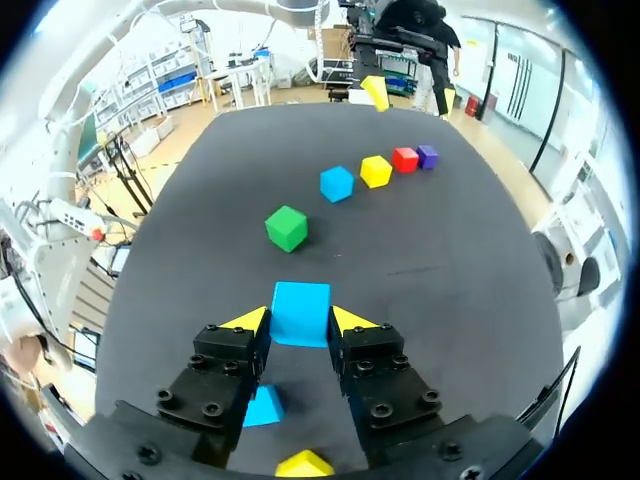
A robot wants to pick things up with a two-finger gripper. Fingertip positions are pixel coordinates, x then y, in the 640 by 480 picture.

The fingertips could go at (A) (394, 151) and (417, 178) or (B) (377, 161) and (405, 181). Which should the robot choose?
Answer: A

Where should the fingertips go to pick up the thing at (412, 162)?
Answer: [[387, 156], [416, 173]]

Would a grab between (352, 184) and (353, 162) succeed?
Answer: No

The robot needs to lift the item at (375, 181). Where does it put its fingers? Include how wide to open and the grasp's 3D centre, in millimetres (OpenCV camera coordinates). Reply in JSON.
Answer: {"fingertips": [[346, 168], [402, 181]], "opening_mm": 83, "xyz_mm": [99, -83, 285]}

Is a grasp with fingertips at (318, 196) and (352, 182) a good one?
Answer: Yes

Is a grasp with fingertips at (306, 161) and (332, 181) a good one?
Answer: No

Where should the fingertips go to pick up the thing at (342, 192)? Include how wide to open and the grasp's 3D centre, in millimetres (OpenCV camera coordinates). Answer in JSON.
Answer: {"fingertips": [[313, 196], [355, 181]], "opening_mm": 65, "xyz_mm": [38, -57, 268]}

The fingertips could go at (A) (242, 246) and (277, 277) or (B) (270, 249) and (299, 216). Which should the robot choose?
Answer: B

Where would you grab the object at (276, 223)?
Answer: [[261, 255], [310, 213]]

